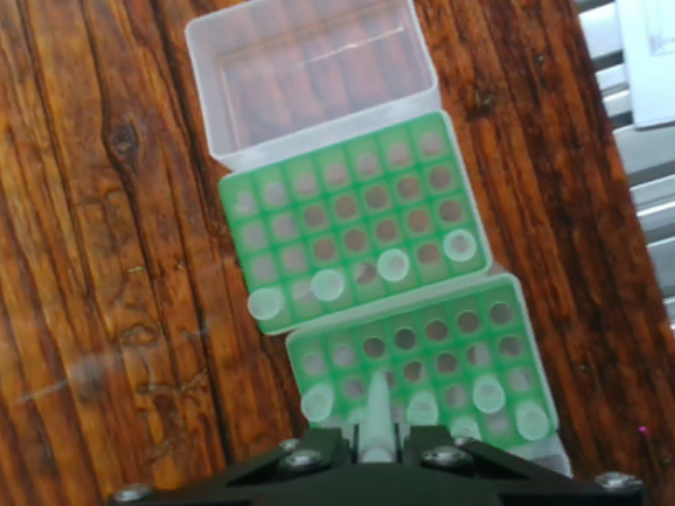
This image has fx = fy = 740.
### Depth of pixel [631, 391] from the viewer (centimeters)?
approximately 49.6 cm

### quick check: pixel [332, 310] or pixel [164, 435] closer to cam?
pixel [332, 310]

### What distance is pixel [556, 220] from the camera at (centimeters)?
approximately 49.2 cm

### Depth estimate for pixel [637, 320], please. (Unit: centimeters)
approximately 49.0 cm

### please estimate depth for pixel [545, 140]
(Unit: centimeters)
approximately 48.8 cm

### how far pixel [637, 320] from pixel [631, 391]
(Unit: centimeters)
approximately 4.9 cm

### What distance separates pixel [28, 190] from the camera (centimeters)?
approximately 54.8 cm

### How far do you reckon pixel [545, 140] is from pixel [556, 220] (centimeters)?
approximately 5.4 cm

